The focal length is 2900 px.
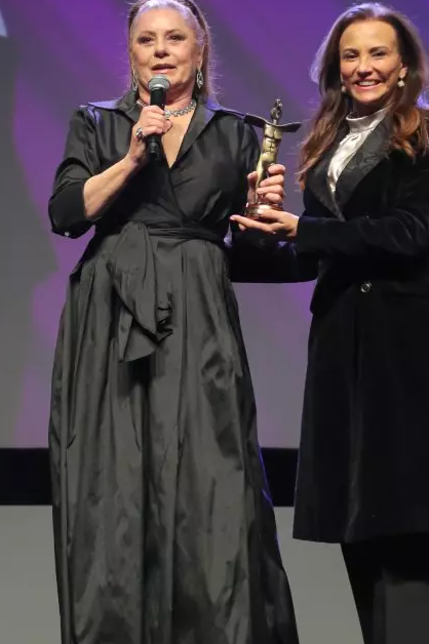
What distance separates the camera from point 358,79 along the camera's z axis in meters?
5.33

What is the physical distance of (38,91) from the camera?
26.0 ft

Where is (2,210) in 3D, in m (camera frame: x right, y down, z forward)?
(-0.58, -0.30, 7.94)

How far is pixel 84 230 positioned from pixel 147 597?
720 mm

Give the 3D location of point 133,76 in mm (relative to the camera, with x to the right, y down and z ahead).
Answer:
(-157, -479, 5642)

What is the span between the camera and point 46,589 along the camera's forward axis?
8057mm

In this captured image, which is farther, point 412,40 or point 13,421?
point 13,421

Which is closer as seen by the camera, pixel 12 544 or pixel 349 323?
pixel 349 323

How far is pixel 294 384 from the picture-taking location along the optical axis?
25.7 ft

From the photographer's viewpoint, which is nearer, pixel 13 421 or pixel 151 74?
pixel 151 74

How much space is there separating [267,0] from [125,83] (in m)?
0.45

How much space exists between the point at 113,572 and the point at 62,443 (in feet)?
0.91

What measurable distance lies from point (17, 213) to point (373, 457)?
3002mm

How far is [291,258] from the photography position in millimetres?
5639

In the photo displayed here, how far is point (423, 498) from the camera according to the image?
5032mm

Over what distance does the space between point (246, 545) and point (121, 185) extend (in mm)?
689

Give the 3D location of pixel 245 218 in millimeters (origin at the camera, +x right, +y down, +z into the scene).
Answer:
(56, -185, 5192)

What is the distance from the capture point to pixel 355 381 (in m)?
5.19

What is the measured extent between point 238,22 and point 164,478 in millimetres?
2823

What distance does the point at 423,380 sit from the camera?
5.13 metres

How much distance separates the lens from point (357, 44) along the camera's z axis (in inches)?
210
